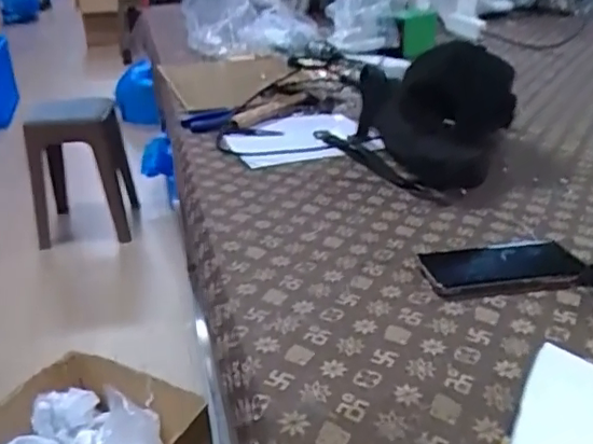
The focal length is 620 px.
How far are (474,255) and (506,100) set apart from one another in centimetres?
35.3

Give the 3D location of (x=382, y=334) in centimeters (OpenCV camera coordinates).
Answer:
(7.6, 10.0, 55.3)

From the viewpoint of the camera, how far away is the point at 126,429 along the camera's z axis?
3.352ft

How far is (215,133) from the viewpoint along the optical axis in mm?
1079

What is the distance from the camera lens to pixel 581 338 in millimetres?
541

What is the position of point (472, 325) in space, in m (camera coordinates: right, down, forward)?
(0.160, 0.094, 0.561)

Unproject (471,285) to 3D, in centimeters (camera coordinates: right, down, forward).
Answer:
(17.3, 6.2, 61.1)

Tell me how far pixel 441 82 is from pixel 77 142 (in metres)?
1.84

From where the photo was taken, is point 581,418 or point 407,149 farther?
point 407,149

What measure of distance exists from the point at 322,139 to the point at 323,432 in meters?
0.67

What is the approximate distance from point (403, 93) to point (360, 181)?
0.525 feet

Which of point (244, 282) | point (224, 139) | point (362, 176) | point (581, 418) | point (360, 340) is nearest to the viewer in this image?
point (581, 418)

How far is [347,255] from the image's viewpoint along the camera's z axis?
0.69m

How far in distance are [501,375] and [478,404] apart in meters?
0.04

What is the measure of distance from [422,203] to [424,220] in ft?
0.17

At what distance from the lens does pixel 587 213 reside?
2.519ft

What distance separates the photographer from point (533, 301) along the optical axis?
595 mm

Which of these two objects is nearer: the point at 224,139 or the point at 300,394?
the point at 300,394

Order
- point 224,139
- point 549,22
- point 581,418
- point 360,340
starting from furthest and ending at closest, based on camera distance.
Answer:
point 549,22, point 224,139, point 360,340, point 581,418

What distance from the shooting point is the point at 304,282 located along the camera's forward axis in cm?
63.2

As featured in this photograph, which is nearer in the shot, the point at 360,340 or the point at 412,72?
the point at 360,340

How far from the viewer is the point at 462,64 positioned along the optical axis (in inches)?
34.43

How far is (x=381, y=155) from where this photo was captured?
3.202 feet
